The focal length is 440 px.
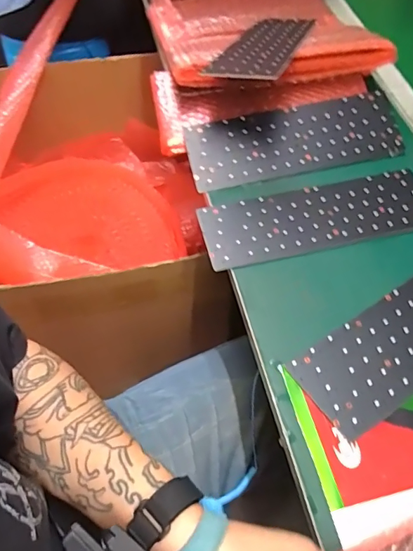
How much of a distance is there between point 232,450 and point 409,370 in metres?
0.254

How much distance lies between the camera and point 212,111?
23.75 inches

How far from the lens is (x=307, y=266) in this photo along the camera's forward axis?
493 mm

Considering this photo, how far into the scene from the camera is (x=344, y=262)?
0.495 m

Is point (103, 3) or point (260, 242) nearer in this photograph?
point (260, 242)

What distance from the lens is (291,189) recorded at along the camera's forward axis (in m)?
0.561

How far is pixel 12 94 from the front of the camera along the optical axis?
3.071 feet

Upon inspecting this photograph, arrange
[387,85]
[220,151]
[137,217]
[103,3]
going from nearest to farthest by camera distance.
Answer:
[220,151], [387,85], [137,217], [103,3]

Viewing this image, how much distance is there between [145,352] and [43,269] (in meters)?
0.236

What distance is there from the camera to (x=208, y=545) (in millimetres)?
274

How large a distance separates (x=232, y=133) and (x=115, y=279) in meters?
0.283

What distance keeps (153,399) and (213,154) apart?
326mm

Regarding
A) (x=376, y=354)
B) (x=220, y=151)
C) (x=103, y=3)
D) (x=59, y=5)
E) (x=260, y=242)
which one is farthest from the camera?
(x=103, y=3)

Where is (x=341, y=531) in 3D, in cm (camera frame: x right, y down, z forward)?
(11.0, 20.9, 34.1)

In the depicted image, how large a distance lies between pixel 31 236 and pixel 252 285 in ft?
1.910

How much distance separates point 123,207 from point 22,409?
68.0 centimetres

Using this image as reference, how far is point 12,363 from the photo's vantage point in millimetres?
348

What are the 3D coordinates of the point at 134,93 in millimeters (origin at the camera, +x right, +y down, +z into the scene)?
(-179, -449, 1133)

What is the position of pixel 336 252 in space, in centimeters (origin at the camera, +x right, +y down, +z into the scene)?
(14.9, -2.6, 50.4)

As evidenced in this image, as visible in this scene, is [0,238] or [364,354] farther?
[0,238]

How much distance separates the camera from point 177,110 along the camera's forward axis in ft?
2.002

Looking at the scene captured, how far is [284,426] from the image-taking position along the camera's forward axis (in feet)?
1.292

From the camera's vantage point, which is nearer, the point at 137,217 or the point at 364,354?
the point at 364,354
